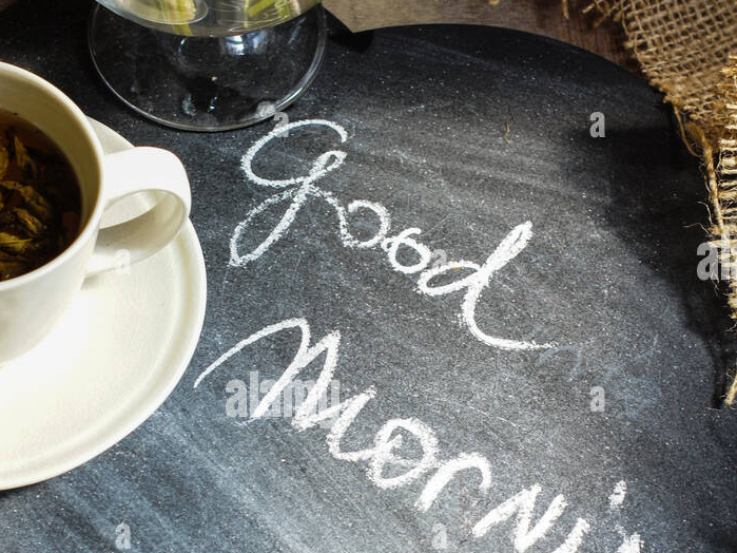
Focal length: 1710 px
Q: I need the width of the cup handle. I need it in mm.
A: 24
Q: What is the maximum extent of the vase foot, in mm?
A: 69
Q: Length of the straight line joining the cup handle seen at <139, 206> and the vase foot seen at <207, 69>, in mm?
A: 70
